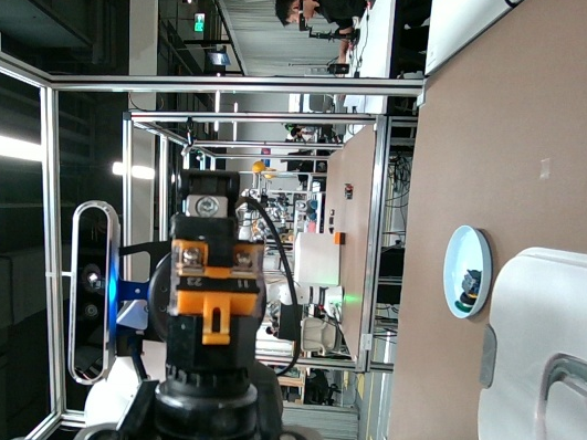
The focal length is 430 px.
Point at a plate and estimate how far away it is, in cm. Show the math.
Location: (468, 260)
Opposite edges: (467, 226), (467, 316)
Apparent size = 316 − 226 = 90 px
Real size ≈ 16.9 cm
Distance from the camera = focal length × real size ÷ apparent size = 430 × 16.9 ÷ 90 = 80.7 cm
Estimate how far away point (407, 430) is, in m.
1.15
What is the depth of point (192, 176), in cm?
17.4
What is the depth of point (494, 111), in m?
0.78
